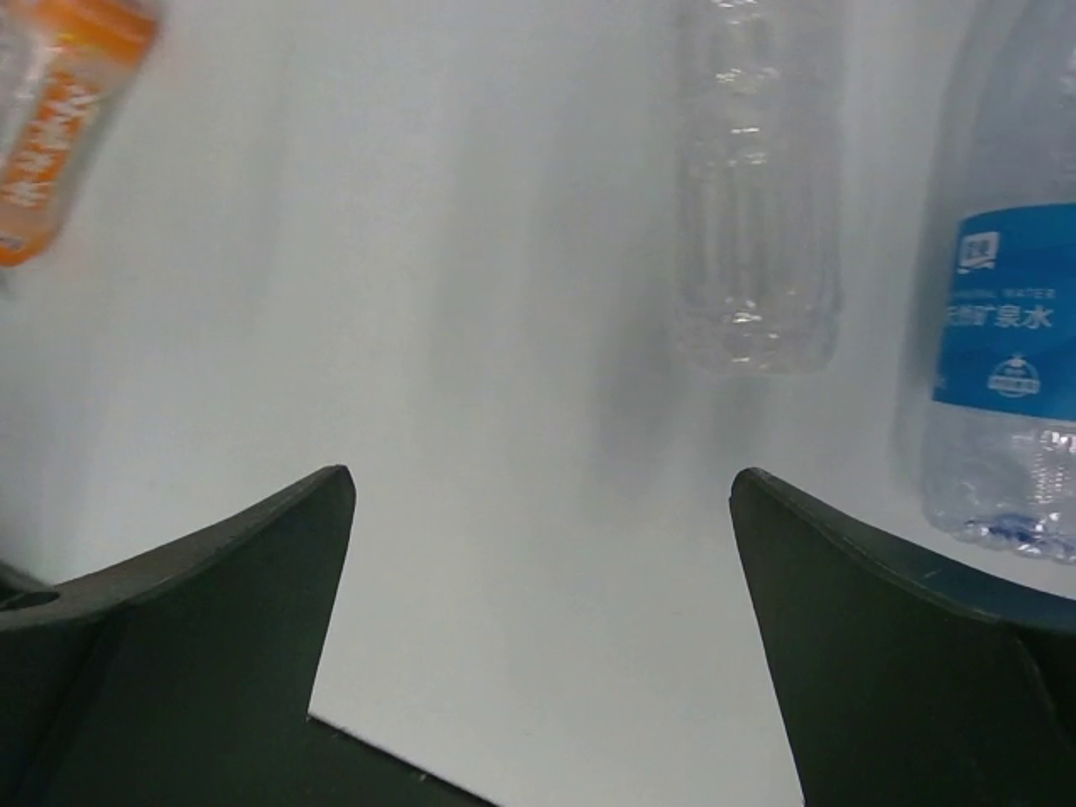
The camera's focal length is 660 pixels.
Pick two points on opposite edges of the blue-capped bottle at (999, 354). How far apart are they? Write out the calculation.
Physical size ≈ 17.5 cm
Endpoints: (999, 59), (999, 547)
Apparent size = 547 - 59 = 488 px
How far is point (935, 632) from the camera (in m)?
0.07
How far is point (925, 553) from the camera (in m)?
0.09
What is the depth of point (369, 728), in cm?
35.9
